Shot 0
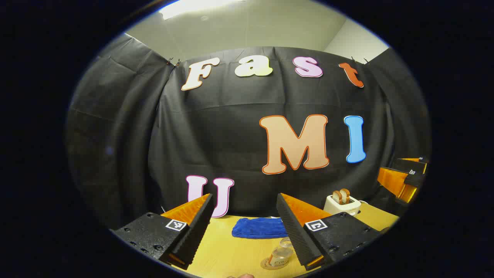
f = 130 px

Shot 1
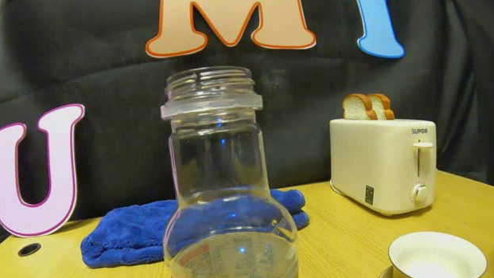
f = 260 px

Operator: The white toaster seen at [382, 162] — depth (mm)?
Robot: 321 mm
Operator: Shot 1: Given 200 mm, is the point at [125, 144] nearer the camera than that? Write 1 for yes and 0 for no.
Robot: 0
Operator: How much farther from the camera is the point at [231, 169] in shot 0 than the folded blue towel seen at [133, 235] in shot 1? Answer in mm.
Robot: 309 mm
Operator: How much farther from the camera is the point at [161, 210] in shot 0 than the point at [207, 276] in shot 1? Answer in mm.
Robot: 487 mm
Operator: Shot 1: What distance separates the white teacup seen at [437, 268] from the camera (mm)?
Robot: 140 mm
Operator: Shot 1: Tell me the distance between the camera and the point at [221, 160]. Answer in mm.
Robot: 87 mm
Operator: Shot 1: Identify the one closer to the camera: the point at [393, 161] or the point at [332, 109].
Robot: the point at [393, 161]
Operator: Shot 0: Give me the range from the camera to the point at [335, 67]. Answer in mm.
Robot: 599 mm
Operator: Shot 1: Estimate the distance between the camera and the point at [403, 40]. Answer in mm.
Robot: 552 mm
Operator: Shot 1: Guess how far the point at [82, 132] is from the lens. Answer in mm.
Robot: 425 mm
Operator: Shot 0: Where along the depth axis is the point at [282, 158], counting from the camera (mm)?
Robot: 536 mm
